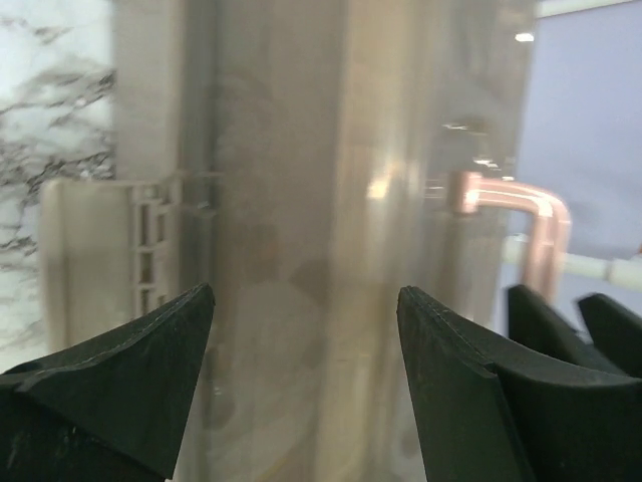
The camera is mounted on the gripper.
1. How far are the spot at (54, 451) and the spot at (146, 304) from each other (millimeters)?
203 millimeters.
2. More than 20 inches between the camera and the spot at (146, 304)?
No.
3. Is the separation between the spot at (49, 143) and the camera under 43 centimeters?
Yes.
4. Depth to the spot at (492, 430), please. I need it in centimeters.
6.9 centimeters.
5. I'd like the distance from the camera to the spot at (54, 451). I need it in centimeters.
6.2 centimeters.
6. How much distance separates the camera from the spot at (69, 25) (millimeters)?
244 millimeters.
